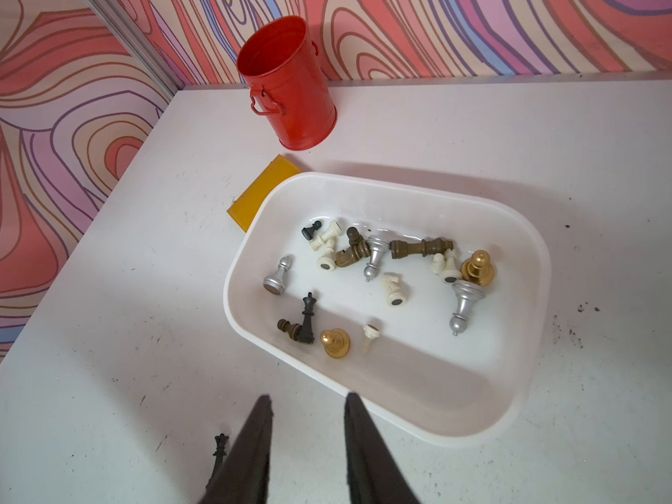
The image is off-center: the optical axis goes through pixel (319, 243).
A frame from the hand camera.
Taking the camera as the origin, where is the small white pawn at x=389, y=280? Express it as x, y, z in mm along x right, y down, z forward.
[79, 35, 289]

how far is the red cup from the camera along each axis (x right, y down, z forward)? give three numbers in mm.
[-23, -167, 361]

